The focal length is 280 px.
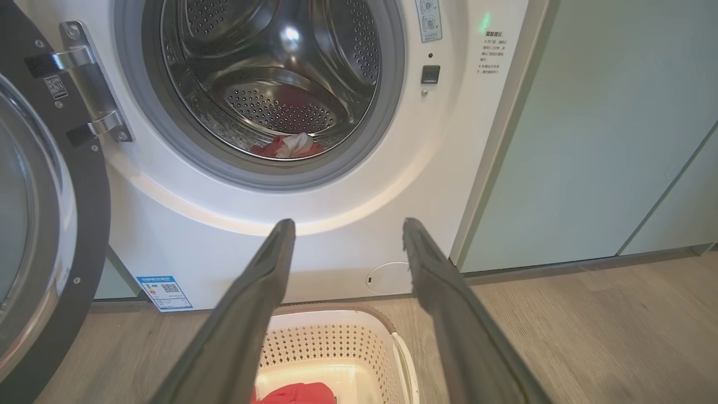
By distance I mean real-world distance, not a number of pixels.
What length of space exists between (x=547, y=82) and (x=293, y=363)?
2.038 feet

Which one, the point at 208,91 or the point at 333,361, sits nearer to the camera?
the point at 208,91

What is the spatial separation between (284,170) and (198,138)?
12.7cm

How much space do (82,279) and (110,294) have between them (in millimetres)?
308

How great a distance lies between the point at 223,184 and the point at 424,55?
34.0cm

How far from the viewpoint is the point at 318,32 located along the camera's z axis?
31.6cm

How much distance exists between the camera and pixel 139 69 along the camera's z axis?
0.31 metres

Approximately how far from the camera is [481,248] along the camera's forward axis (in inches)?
22.24

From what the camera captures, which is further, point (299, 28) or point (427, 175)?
point (427, 175)

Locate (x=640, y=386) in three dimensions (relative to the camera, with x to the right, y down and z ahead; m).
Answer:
(0.548, 0.375, 0.488)

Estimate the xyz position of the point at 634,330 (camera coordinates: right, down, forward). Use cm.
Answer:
(62.8, 31.2, 58.7)

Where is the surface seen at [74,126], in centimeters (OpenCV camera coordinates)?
(-31.0, -7.3, 28.6)

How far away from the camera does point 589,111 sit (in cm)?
40.4

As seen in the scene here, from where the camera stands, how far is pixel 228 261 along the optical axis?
500 millimetres

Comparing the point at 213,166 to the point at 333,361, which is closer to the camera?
the point at 213,166

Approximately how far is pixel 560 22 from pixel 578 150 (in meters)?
0.22

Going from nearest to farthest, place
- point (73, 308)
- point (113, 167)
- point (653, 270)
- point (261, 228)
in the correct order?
1. point (73, 308)
2. point (113, 167)
3. point (261, 228)
4. point (653, 270)

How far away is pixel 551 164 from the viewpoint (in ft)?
1.49

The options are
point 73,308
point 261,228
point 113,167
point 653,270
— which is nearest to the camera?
point 73,308

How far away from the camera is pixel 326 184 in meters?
0.45

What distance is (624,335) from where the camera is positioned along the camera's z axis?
576 mm

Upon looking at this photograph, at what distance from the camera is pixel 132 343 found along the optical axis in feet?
1.83

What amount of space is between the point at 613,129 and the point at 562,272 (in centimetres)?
45.2
